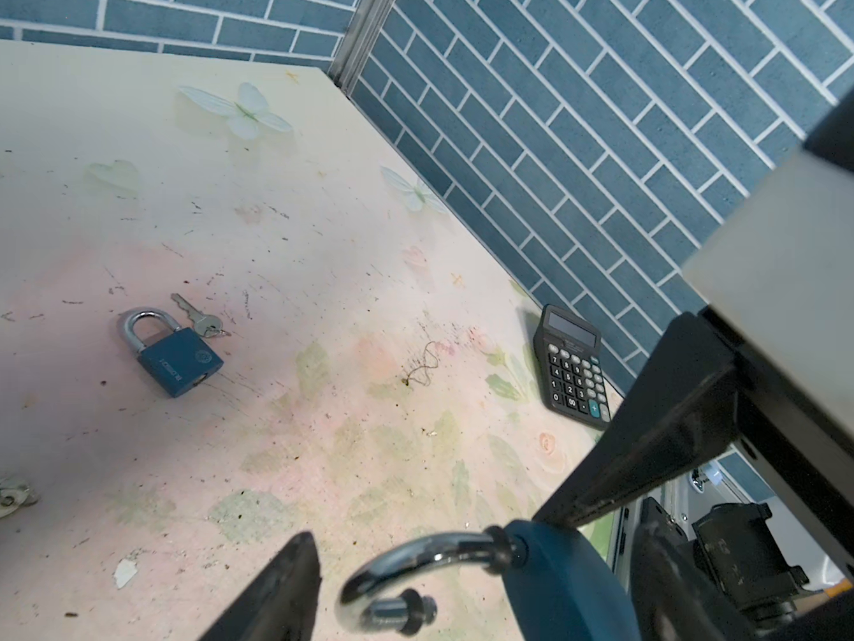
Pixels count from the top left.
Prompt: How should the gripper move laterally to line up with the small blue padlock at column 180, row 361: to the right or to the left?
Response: left

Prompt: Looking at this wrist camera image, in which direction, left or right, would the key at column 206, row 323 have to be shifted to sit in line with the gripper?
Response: right

